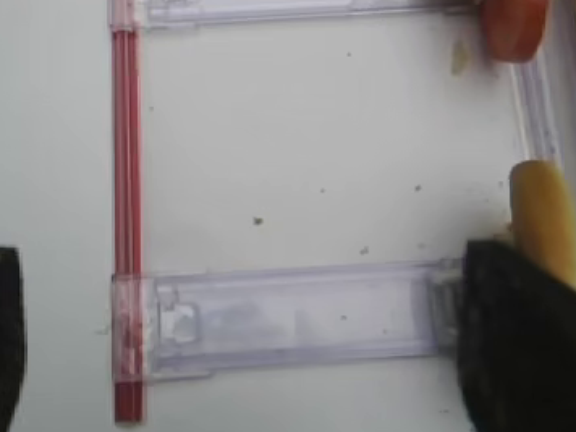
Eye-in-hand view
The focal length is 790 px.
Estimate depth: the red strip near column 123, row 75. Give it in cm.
Around 32.1 cm
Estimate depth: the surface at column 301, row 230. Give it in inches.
Around 12.5 in
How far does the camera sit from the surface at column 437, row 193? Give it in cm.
Around 32.2 cm
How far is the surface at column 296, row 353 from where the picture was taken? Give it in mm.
Around 309 mm
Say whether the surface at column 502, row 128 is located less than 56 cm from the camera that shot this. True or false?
True
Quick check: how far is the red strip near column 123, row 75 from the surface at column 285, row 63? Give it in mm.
Around 68 mm
